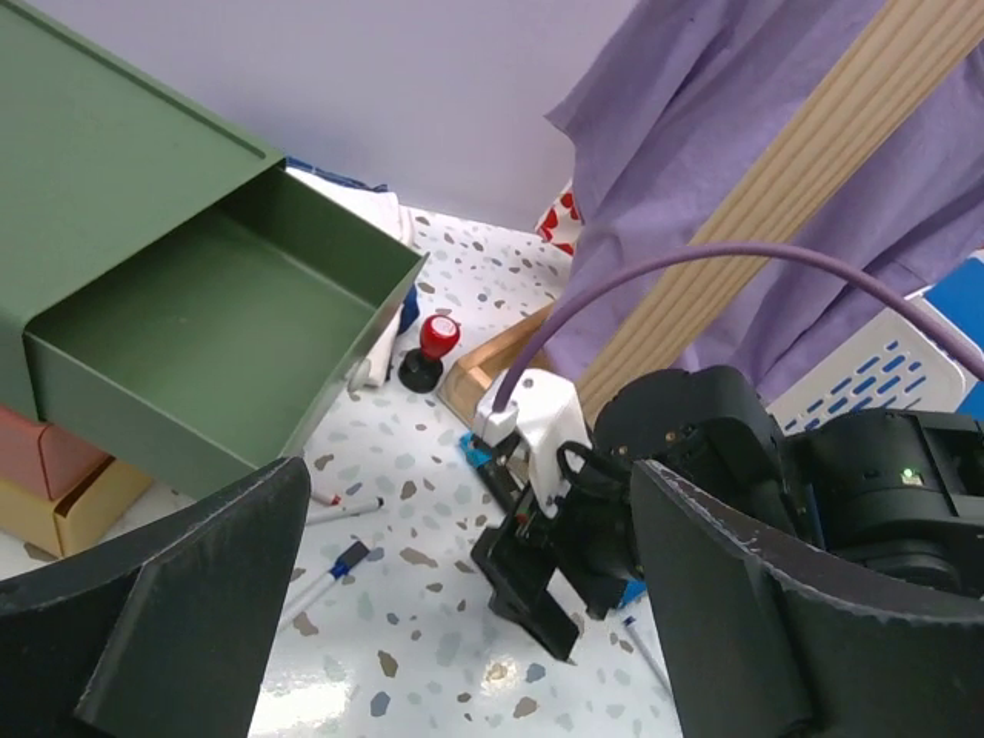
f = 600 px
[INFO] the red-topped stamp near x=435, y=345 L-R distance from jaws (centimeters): 4.9 left
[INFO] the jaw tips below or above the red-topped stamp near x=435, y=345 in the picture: below
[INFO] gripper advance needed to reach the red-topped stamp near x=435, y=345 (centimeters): 29.9
